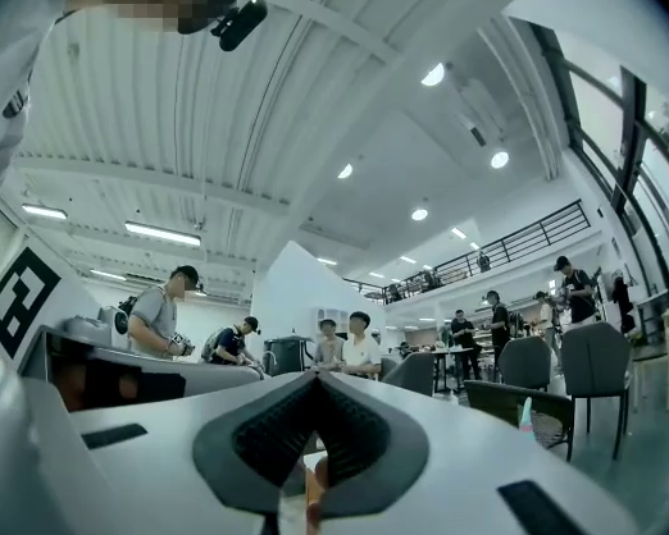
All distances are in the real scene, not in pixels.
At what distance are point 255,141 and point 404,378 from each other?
217.3cm

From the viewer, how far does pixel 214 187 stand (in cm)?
185.3

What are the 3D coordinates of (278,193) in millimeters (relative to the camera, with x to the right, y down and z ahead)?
(-654, -886, 2175)

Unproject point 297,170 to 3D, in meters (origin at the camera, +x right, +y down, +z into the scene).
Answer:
(-0.371, -1.021, 1.896)

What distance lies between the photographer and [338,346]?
249.8 centimetres

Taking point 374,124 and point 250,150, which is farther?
point 250,150

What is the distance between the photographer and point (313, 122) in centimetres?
143.3

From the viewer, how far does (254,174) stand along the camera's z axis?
1.877m

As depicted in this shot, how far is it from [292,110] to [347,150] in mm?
566

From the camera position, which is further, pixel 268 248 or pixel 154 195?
pixel 268 248

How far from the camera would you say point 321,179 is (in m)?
1.758

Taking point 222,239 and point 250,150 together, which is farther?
point 222,239

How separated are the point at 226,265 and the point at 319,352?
97.33 inches

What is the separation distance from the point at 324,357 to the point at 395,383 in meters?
1.713

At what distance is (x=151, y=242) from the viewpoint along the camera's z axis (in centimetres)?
264.4

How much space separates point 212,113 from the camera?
1185mm

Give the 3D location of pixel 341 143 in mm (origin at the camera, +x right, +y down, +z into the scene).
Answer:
(67, -993, 1415)

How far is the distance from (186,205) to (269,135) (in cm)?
156.8

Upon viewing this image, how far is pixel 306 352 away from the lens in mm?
2792

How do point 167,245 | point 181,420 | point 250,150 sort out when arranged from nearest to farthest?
point 181,420
point 250,150
point 167,245

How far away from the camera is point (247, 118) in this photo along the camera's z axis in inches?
51.77

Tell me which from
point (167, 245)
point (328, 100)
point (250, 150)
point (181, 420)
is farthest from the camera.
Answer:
point (167, 245)

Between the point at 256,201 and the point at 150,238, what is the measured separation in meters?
2.487
